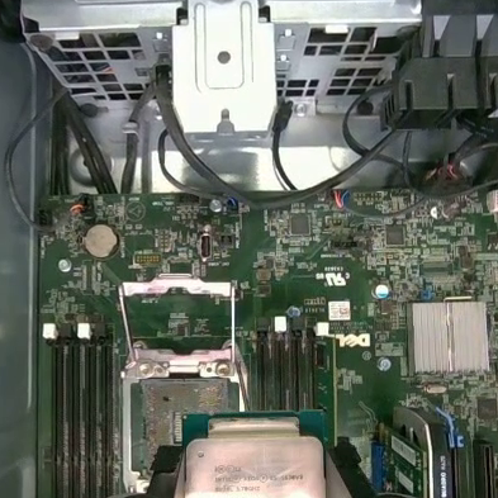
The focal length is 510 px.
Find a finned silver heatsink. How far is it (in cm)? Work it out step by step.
Pixel: (450, 331)
Endpoints: (411, 339), (489, 336)
Size in pixels = √((489 − 411)² + (339 − 336)²) = 78 px
Physical size ≈ 4.5 cm
Depth = focal length × physical size ÷ size in pixels = 510 × 4.5 ÷ 78 = 29.4 cm
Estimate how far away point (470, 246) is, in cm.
30.7
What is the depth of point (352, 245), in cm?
30.8
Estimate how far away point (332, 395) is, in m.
0.300
